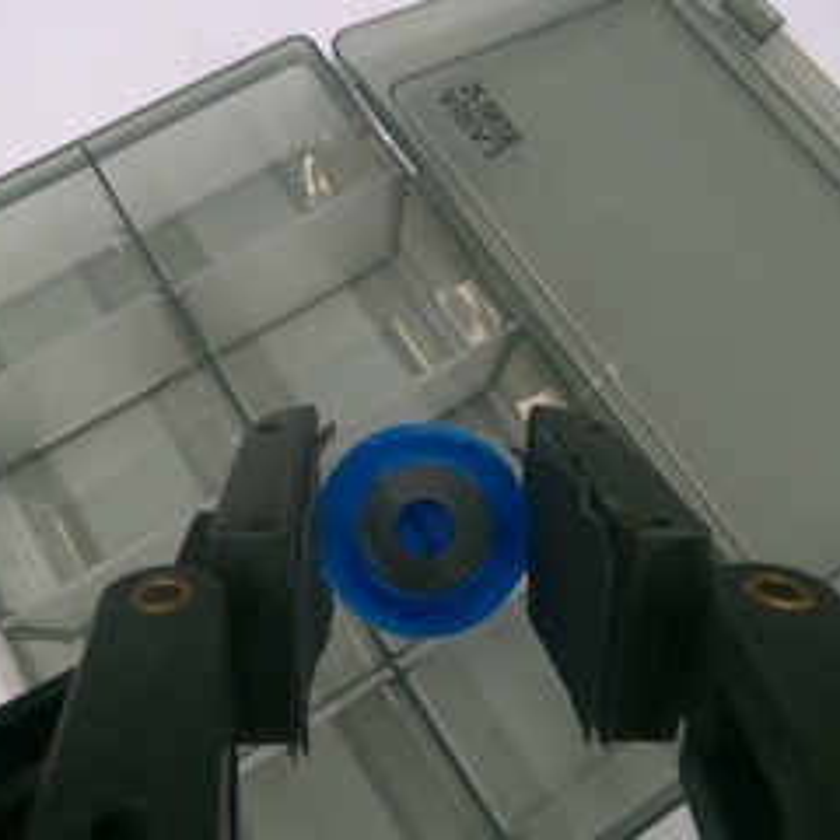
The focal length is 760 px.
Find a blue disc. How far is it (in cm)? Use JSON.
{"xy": [421, 495], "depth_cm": 9.5}
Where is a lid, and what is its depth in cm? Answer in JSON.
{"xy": [838, 365], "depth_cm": 20.8}
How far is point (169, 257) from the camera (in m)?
0.224
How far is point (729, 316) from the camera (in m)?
0.213
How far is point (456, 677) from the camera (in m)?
0.189
